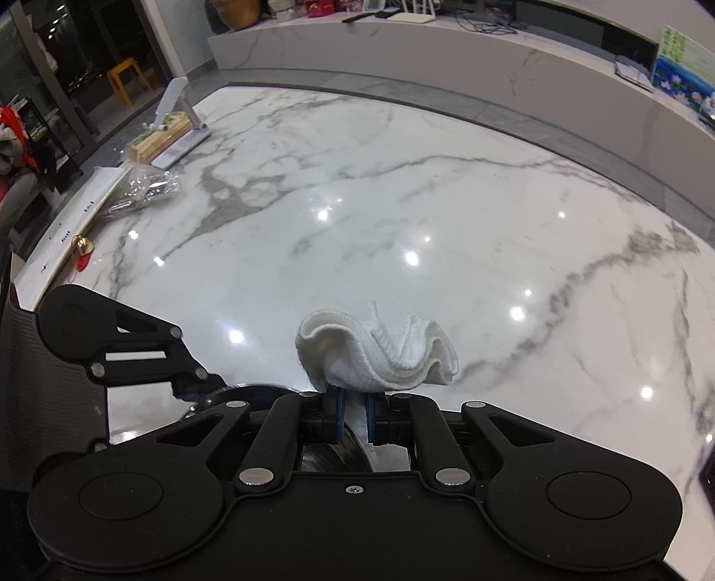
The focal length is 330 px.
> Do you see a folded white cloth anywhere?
yes
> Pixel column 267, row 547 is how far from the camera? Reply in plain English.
I'd estimate 3.9 centimeters.
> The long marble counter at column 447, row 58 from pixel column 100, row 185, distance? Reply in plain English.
roughly 130.5 centimeters
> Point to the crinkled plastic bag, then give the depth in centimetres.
column 143, row 192, 38.7 centimeters
